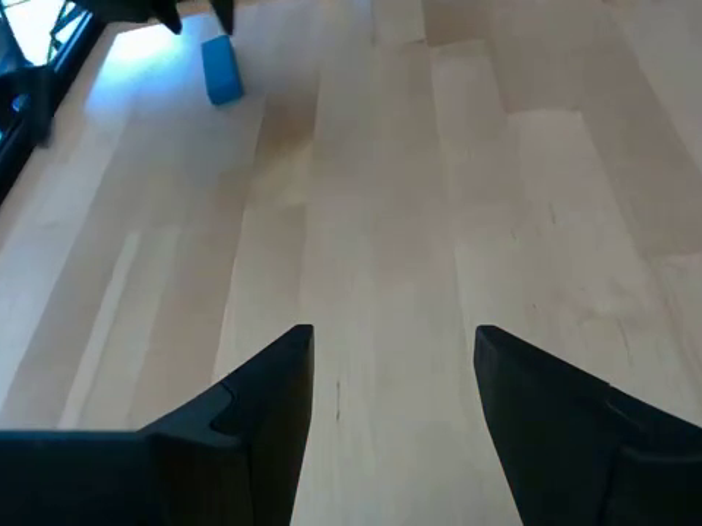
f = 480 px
The camera is separated from the point at column 459, row 479 by 20.5cm.
The point at column 679, row 174 sits 27.0cm from the camera.
The point at column 380, row 309 lies at a distance from the point at column 459, row 479 of about 9.4cm.
